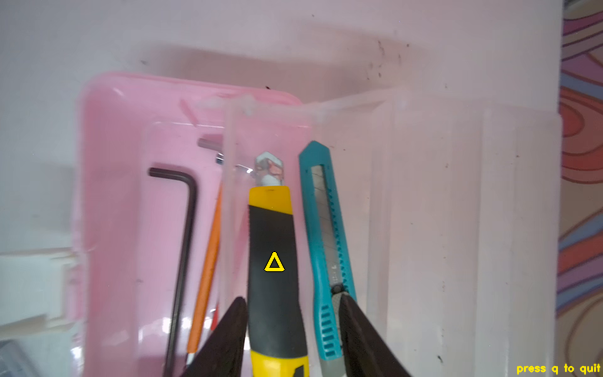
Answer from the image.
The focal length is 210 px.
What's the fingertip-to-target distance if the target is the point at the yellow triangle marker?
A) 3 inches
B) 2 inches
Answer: B
